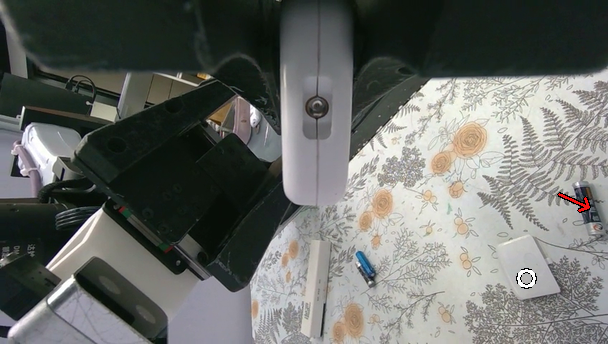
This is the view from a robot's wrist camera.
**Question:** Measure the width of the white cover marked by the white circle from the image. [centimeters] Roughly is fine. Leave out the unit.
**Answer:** 4

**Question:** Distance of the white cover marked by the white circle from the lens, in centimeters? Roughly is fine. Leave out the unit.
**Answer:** 26

